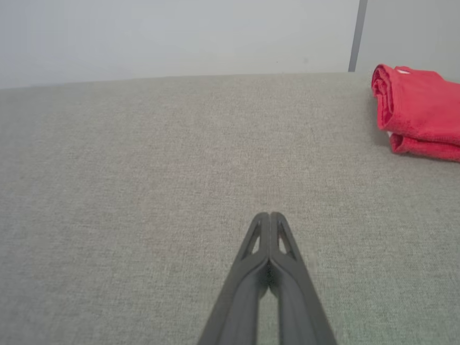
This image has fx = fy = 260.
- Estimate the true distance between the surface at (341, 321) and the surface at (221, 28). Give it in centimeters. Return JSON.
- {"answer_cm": 57.4}
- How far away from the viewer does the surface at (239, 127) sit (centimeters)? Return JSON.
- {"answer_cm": 27.5}
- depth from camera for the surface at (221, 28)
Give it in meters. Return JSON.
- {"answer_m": 0.555}
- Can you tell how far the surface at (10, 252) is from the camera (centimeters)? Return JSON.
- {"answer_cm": 20.2}
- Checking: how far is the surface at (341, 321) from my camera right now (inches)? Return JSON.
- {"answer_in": 5.4}
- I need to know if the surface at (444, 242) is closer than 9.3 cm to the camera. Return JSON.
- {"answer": false}
